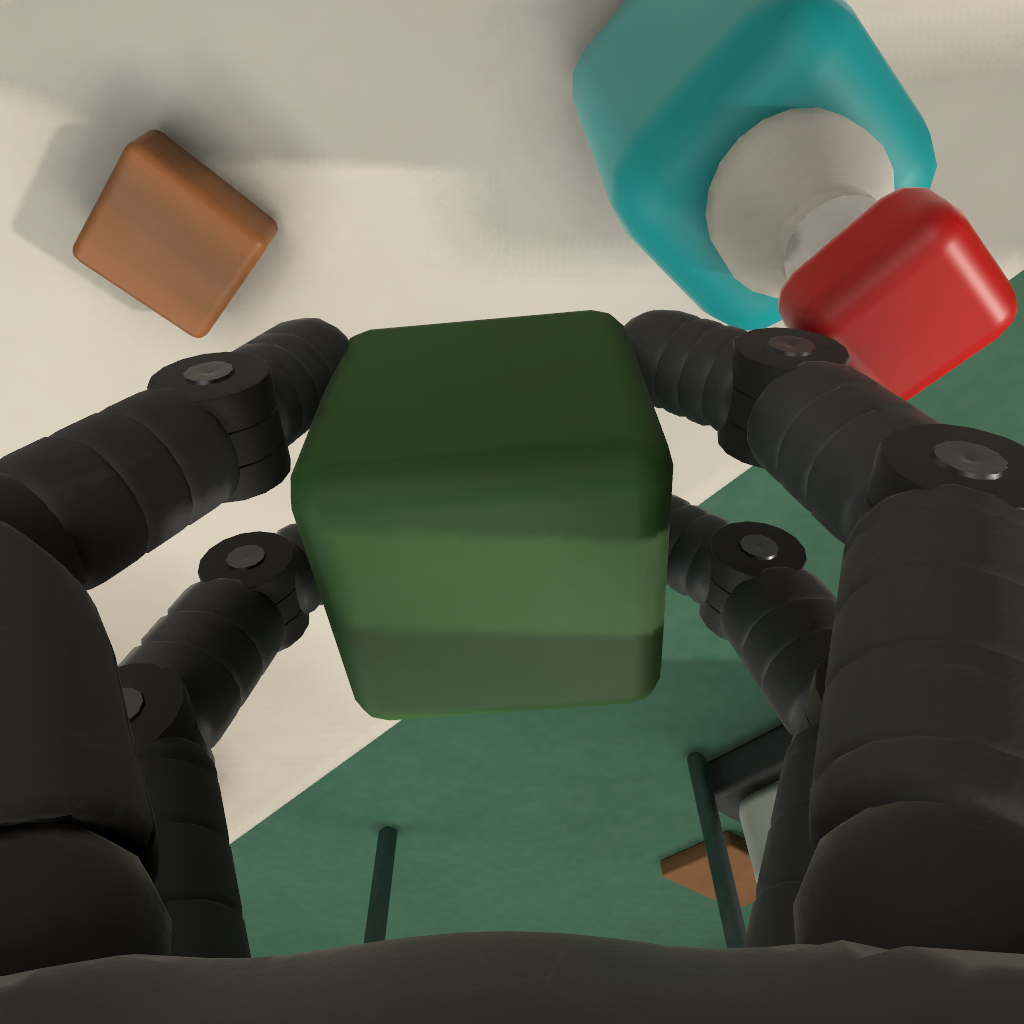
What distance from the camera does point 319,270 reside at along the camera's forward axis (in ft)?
1.093

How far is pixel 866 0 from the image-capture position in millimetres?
269

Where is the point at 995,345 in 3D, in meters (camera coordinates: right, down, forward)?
(0.857, -0.295, 1.283)

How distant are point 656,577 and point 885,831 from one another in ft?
0.179

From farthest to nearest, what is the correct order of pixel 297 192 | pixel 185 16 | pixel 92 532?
1. pixel 297 192
2. pixel 185 16
3. pixel 92 532

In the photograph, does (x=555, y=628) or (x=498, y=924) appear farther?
(x=498, y=924)

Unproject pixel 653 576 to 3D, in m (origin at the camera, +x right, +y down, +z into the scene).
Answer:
(0.019, 0.009, 0.098)

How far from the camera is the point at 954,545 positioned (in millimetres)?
65

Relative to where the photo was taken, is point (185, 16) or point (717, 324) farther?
point (185, 16)

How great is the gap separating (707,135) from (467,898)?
3.016 metres

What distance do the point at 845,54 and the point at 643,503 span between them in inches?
4.65

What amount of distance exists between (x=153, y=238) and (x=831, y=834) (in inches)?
12.78

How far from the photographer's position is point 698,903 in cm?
278.2

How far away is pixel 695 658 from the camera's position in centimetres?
183.4

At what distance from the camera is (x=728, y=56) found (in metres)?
0.150

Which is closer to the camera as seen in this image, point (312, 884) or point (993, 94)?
point (993, 94)

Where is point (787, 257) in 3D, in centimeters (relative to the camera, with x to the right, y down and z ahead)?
(5.2, -4.8, 13.7)

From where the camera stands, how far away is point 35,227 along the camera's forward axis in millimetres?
320

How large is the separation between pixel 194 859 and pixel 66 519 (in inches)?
1.61

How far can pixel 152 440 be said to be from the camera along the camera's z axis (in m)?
0.087

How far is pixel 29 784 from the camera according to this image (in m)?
0.047

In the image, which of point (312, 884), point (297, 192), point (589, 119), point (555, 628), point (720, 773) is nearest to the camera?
point (555, 628)

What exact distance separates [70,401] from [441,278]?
207 mm
